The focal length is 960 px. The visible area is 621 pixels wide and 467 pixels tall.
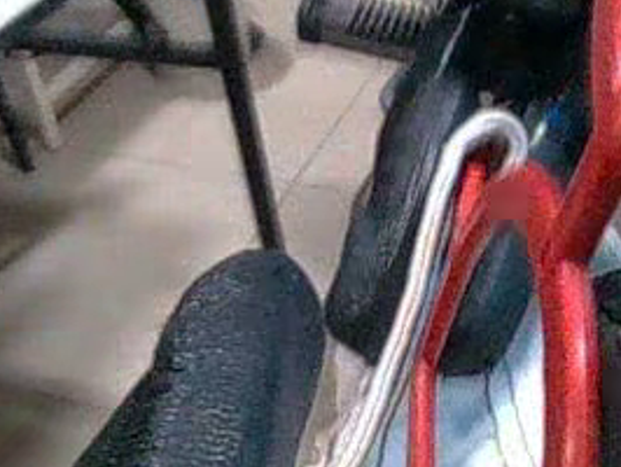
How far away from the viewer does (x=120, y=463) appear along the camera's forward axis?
0.215 feet

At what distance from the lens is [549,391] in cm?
7.3

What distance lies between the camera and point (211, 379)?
2.83 inches

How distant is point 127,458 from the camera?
2.58 inches

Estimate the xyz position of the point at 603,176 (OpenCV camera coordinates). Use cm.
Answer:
(2.4, -0.5, 7.8)

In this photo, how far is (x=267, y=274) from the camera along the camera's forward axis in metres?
0.089

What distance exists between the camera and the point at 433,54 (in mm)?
186

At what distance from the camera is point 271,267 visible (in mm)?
92

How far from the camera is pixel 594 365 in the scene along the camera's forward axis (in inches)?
2.87

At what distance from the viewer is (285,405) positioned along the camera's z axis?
0.241 ft
